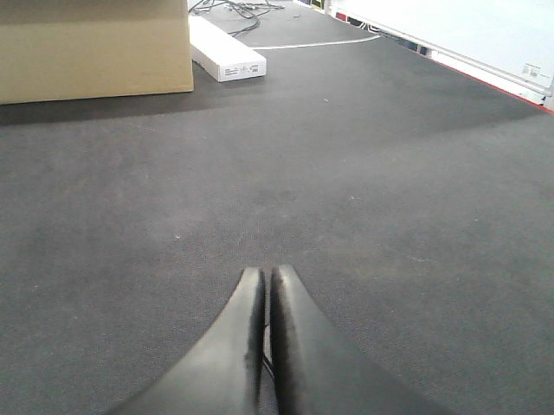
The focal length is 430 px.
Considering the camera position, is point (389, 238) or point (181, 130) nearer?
point (389, 238)

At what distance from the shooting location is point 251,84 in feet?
3.57

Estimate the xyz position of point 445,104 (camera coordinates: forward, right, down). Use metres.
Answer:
(1.004, 0.416, -0.197)

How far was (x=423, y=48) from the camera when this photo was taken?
1416 millimetres

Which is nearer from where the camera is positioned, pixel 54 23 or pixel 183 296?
pixel 183 296

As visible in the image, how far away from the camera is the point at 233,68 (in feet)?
3.59

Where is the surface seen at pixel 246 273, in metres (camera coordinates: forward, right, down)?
(0.113, -0.005, 0.023)

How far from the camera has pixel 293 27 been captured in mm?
1648

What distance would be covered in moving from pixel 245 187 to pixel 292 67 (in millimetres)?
640

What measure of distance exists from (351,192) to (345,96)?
0.43 meters

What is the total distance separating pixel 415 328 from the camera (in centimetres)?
45.4

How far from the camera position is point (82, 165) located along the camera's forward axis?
72.9 centimetres

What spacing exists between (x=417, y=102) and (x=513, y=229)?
48.5cm

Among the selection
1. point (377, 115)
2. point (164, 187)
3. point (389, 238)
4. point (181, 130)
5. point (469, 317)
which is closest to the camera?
point (469, 317)

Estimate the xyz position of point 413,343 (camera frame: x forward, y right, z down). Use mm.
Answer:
(438, 149, 158)

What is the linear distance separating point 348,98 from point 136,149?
51.6cm

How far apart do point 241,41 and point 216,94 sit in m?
0.52

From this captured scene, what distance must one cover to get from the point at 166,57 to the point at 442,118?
0.63m

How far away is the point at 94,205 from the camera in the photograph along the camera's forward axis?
0.63 m

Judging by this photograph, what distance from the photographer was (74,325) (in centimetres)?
44.6

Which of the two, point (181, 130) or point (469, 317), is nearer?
point (469, 317)

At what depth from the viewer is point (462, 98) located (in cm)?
104.0

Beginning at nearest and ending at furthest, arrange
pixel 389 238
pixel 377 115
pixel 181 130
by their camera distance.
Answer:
pixel 389 238, pixel 181 130, pixel 377 115
